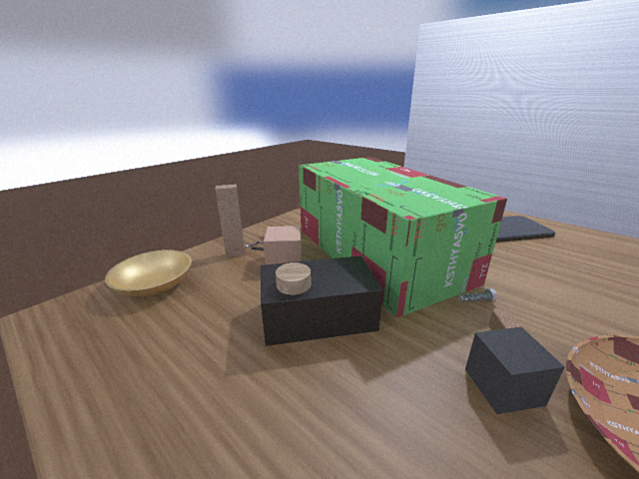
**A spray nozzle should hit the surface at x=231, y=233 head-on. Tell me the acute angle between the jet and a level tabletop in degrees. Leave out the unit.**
0

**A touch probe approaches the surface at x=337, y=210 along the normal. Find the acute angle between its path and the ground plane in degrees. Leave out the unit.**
0

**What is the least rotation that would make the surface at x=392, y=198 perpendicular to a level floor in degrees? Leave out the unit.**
90

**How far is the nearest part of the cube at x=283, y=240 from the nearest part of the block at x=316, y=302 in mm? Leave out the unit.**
57

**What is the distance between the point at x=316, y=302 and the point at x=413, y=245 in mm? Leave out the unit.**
105

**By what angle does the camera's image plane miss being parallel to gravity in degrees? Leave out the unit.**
26

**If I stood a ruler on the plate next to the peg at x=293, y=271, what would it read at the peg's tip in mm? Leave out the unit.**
14

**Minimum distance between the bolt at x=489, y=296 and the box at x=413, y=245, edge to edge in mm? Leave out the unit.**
8

